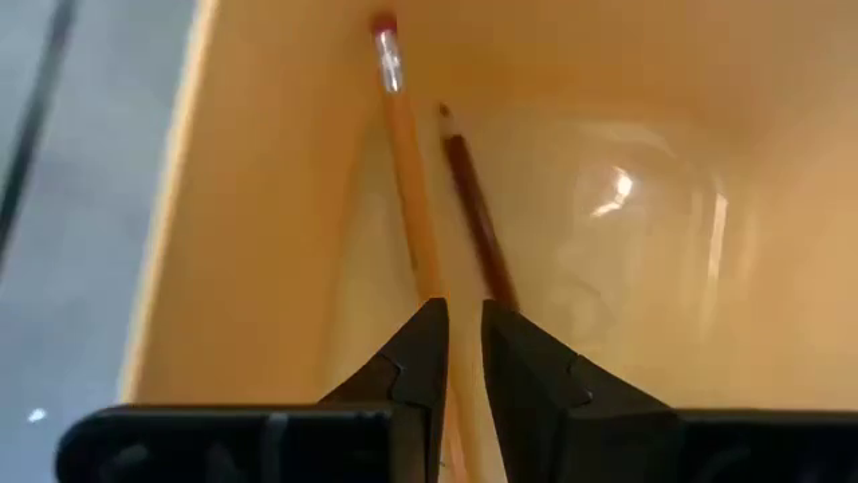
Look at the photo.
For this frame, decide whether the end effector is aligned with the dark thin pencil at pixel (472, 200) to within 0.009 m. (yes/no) No.
